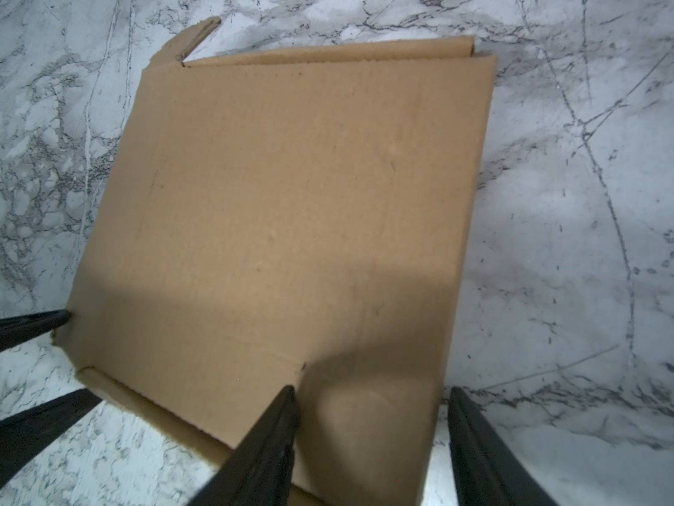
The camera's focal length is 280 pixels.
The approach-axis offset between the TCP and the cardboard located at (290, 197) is 48 mm.
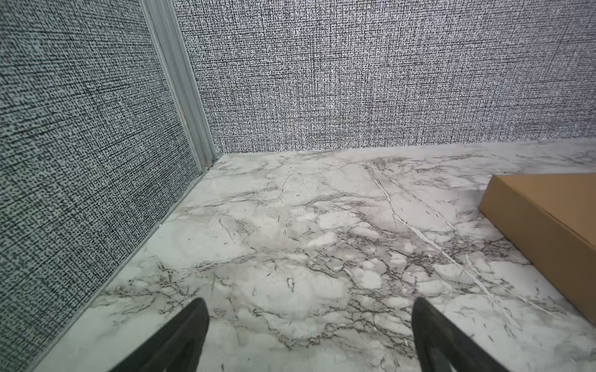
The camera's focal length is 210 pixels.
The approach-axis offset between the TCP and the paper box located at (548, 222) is 103 mm.
